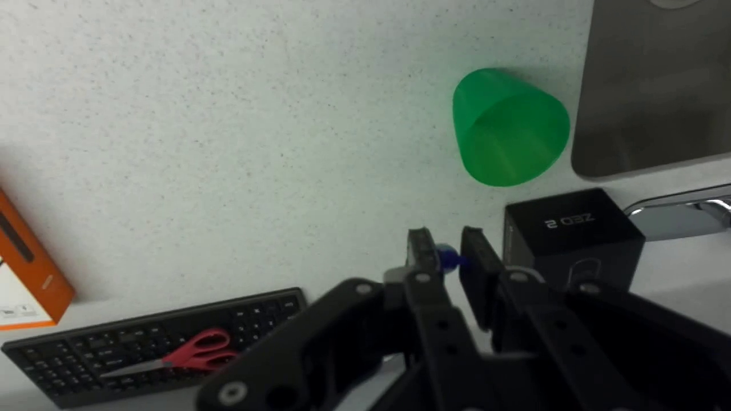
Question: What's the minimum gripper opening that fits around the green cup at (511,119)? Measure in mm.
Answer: 87 mm

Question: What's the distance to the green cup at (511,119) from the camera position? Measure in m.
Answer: 0.303 m

